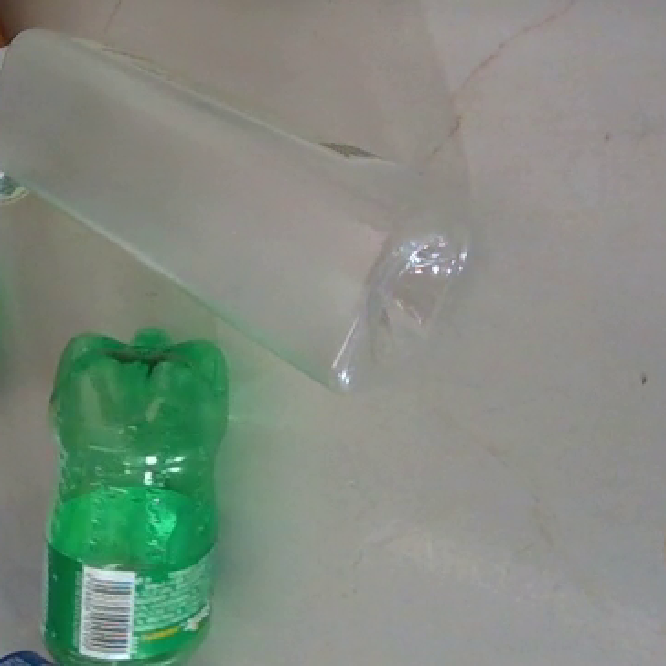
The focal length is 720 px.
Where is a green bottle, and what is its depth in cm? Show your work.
Location: (139, 407)
Edges: (53, 510), (214, 515)
Size in the image = √((214 − 53)² + (515 − 510)²) = 161 px
Actual size ≈ 5.4 cm
Distance from the camera = focal length × actual size ÷ size in the image = 720 × 5.4 ÷ 161 = 24.1 cm
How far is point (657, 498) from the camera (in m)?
0.187
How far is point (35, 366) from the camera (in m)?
0.342
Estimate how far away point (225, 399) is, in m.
0.256
